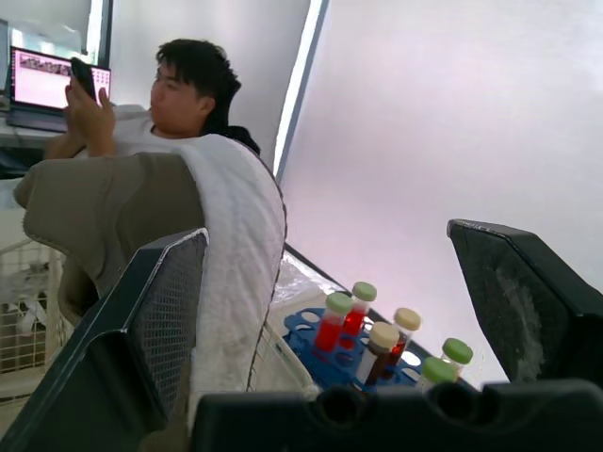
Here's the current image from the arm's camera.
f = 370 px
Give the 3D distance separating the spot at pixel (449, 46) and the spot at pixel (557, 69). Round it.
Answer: 22 centimetres
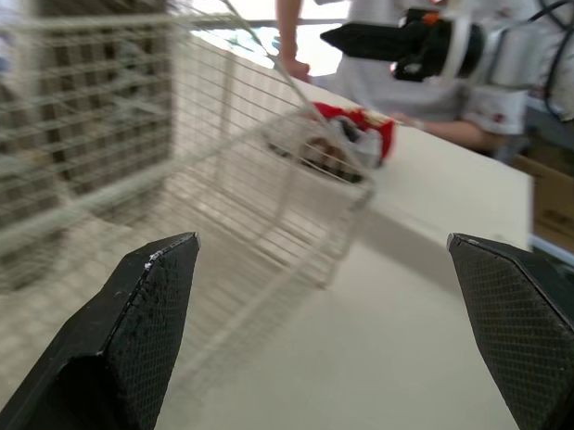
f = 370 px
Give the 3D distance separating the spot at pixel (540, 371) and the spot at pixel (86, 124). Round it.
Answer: 24 centimetres
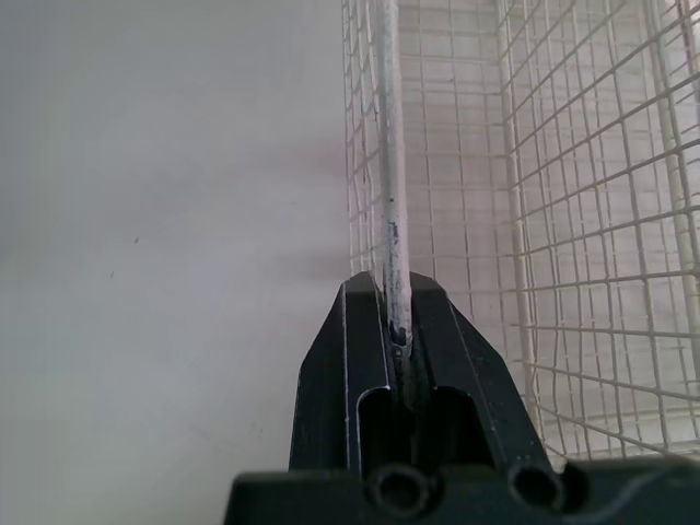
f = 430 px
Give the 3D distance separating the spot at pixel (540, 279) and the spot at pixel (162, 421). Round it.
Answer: 17 centimetres
